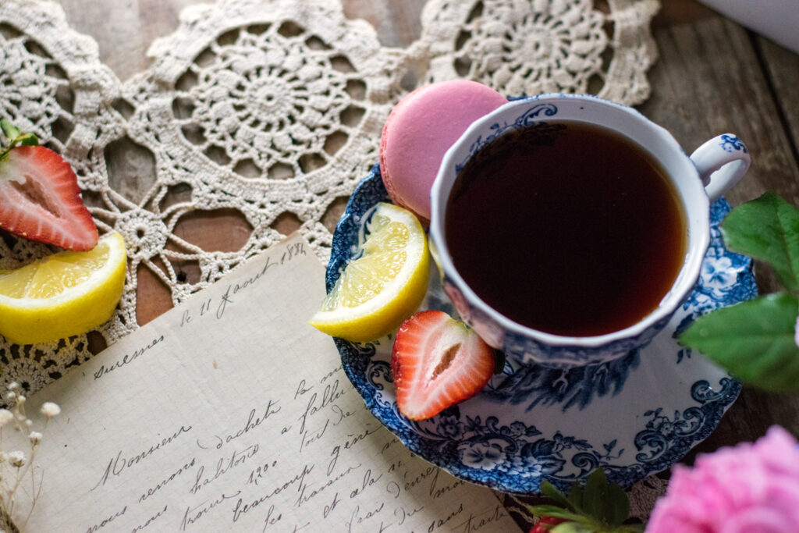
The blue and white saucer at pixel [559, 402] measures 0.132 m across.
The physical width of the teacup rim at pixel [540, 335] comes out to 0.086 m.
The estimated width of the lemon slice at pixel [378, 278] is 0.028 m.
